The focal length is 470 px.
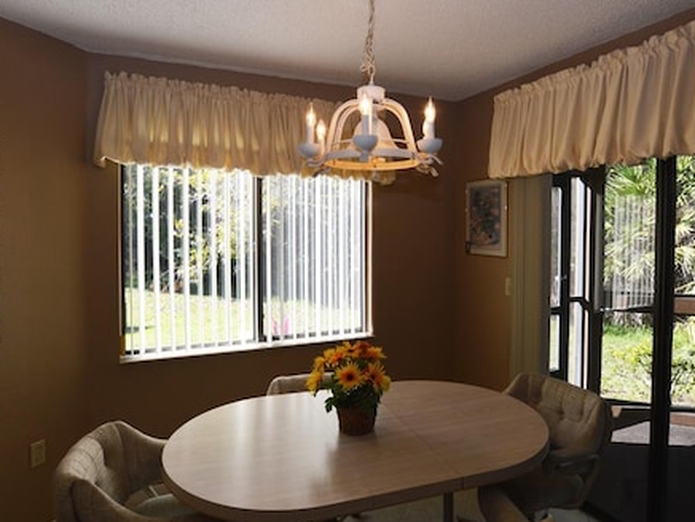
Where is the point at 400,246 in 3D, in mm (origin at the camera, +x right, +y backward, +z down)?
(410, -3593, -114)

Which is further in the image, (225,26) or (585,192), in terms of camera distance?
(585,192)

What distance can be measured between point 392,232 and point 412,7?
1.75 m

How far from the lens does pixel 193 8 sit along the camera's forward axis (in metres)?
2.14

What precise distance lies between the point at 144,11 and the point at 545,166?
2.24m

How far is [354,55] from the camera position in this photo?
106 inches

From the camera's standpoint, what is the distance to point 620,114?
2230mm

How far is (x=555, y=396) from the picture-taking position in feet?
7.70

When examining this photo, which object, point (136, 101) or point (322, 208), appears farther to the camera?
point (322, 208)

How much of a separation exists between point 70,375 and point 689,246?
10.8 ft

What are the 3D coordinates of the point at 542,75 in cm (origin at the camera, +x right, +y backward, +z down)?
(122, -287, -116)

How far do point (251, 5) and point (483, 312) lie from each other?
249 cm

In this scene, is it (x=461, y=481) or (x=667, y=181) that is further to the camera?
(x=667, y=181)

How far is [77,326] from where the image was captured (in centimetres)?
273

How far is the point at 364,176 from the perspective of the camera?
3001 mm

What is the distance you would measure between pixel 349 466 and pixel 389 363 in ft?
6.50

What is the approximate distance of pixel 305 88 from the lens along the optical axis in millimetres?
3190

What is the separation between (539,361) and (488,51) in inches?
75.4

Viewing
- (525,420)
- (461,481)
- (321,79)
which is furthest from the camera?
(321,79)

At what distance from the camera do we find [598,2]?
2016mm

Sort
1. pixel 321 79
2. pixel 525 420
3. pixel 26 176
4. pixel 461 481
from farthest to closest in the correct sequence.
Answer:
pixel 321 79
pixel 26 176
pixel 525 420
pixel 461 481

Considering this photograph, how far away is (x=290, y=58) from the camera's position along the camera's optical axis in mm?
2765

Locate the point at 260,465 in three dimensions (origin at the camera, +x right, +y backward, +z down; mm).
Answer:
(-295, -1672, 696)
